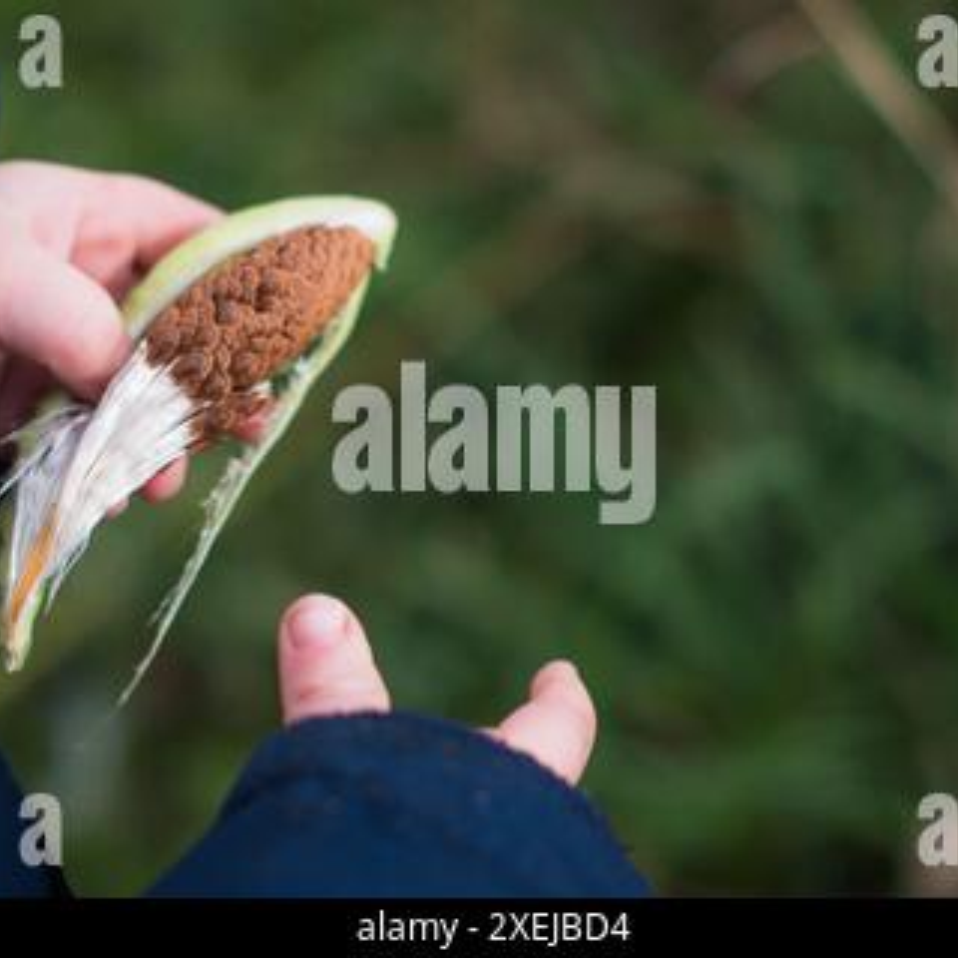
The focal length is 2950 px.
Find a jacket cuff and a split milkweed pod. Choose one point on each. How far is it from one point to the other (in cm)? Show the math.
Jacket cuff: at (399, 821), depth ~ 44.7 cm
Split milkweed pod: at (190, 390), depth ~ 49.4 cm
Offset in the image plane ~ 7.6 cm
Depth offset = 49.4 - 44.7 = 4.7 cm
Distance = sqrt(offset in the image plane**2 + depth offset**2) = sqrt(7.6**2 + 4.7**2) = 8.9 cm
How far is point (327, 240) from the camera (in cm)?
50.2
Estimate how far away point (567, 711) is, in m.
0.494
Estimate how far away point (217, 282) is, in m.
0.497
